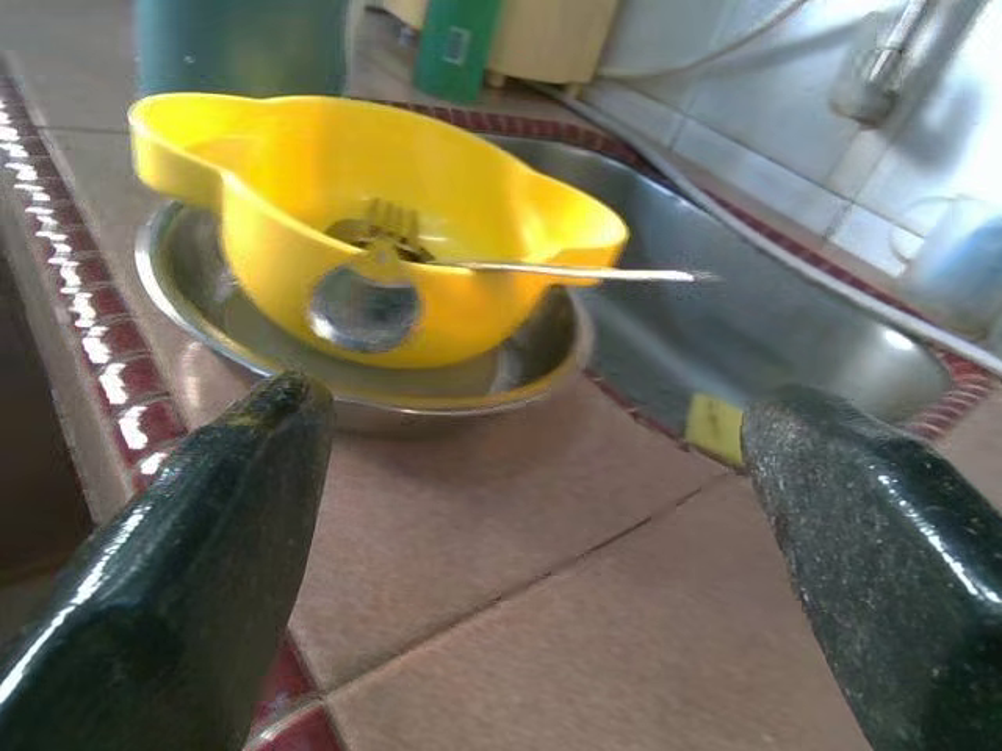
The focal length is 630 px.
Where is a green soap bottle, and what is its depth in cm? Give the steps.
Position in the image: (457, 32)
Edge pixels: (421, 37), (487, 53)
Apparent span = √((487 − 421)² + (53 − 37)²) = 68 px
True span ≈ 5.6 cm
Distance from the camera = focal length × true span ÷ apparent span = 630 × 5.6 ÷ 68 = 51.9 cm
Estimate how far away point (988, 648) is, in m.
0.055
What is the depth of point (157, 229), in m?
0.186
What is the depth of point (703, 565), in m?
0.190
